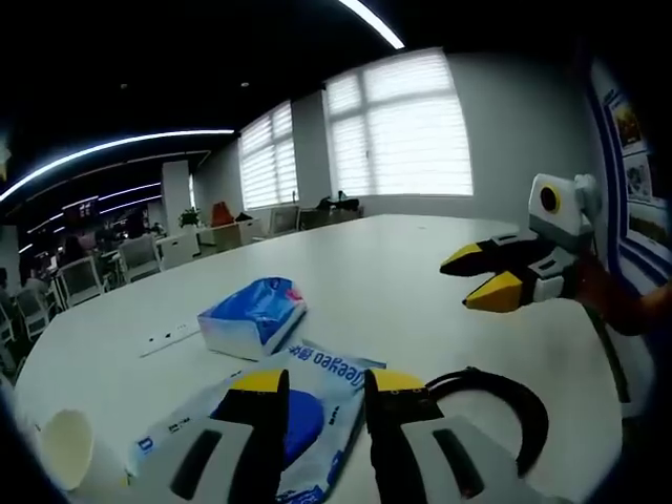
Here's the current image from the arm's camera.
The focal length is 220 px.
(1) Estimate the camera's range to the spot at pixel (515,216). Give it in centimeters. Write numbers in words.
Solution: one hundred fifty centimetres
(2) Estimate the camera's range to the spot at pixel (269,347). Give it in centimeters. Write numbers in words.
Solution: twenty-four centimetres
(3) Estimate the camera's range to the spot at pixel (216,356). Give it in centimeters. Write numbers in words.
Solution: twenty-four centimetres
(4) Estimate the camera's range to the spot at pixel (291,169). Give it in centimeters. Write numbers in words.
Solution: three hundred fifty-five centimetres
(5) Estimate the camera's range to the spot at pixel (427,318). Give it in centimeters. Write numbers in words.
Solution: twenty-nine centimetres
